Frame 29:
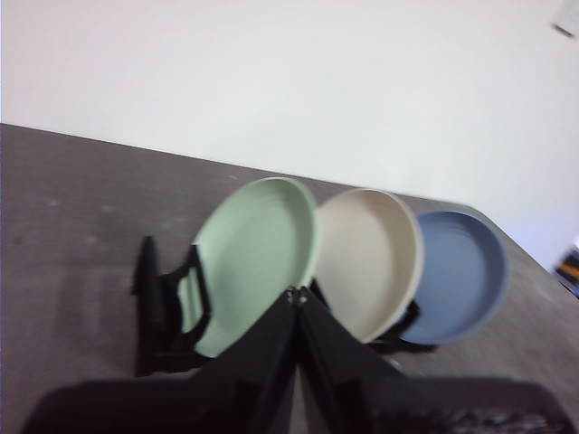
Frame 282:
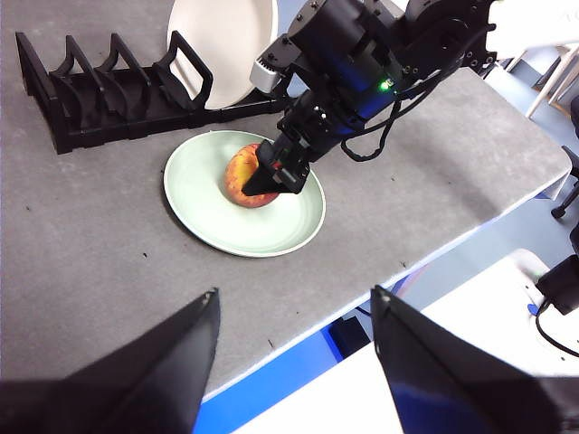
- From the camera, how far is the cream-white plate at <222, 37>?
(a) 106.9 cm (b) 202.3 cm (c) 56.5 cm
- c
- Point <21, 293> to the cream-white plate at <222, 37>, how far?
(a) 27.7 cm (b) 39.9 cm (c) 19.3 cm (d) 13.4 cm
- b
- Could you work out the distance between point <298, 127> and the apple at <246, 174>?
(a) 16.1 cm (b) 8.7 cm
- b
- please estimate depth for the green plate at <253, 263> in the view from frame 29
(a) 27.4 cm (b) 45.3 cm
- b
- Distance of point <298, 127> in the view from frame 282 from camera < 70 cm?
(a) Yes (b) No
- a
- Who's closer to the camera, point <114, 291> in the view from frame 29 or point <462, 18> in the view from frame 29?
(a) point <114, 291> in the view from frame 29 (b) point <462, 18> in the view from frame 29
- a
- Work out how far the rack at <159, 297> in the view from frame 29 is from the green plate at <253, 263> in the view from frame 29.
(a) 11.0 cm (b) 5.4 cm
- a
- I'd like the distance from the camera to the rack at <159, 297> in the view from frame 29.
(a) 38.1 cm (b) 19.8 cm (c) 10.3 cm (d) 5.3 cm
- a
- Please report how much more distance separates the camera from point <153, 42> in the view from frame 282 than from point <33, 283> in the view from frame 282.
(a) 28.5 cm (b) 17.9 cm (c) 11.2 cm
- a
